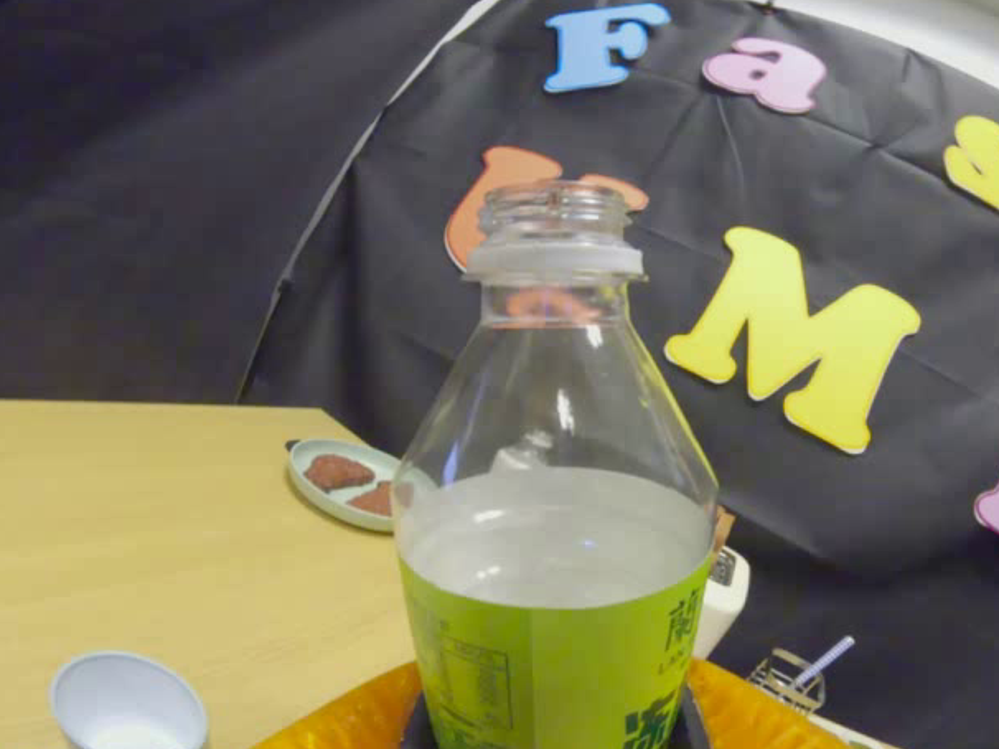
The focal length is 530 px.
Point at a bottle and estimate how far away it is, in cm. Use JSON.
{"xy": [556, 494], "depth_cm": 8.4}
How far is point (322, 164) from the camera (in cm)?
86.2
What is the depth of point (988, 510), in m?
0.580
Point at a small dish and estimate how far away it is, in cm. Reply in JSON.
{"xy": [307, 449], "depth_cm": 65.9}
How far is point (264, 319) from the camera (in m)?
0.955
